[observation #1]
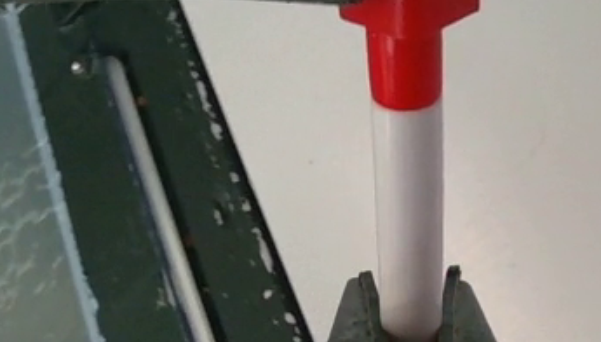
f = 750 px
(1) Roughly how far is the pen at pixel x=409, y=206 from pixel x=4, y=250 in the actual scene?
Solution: about 0.450 meters
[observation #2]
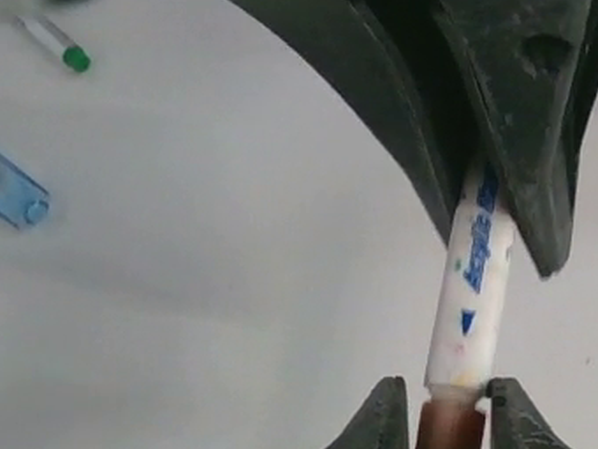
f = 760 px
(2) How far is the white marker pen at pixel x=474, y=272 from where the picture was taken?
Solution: about 0.144 meters
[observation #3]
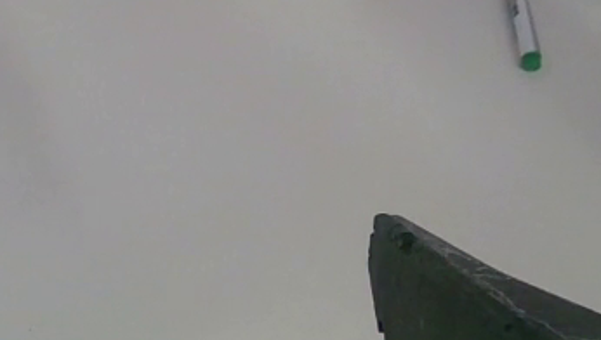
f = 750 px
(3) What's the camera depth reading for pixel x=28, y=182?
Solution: about 0.328 meters
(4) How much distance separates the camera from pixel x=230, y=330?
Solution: about 0.321 meters
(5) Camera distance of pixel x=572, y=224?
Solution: about 0.405 meters
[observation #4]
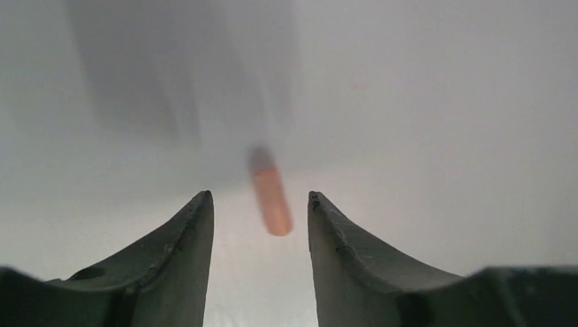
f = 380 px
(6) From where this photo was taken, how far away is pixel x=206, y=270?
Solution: about 0.123 meters
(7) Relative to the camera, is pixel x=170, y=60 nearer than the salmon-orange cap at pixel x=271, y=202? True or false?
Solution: true
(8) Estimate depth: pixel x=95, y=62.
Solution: about 0.145 meters
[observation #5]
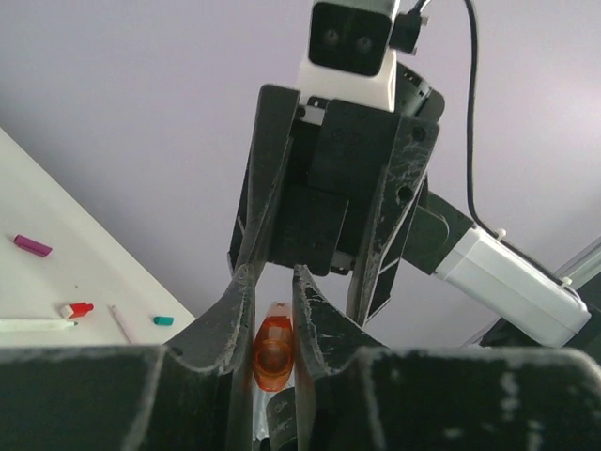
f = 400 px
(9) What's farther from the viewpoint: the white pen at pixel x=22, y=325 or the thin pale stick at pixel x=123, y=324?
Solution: the thin pale stick
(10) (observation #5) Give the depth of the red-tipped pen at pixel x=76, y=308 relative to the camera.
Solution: about 0.442 meters
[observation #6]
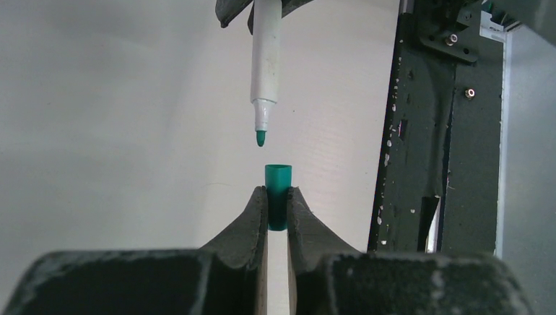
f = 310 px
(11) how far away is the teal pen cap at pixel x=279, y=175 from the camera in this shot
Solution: about 0.140 meters
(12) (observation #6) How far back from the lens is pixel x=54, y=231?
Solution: about 0.199 meters
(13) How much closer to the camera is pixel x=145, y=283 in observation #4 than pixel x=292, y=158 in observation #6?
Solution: 0.181 meters
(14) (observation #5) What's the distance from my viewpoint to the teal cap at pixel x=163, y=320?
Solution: about 0.578 meters
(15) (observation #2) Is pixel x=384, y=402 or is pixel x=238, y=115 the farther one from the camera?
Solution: pixel x=238, y=115
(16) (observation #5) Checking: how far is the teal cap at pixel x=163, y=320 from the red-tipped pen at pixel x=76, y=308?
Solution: about 0.153 meters
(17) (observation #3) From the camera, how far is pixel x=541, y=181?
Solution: about 0.414 meters
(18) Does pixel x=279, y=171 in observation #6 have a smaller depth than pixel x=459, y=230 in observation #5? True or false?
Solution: true
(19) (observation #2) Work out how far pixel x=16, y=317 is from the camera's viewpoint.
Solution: about 0.340 meters
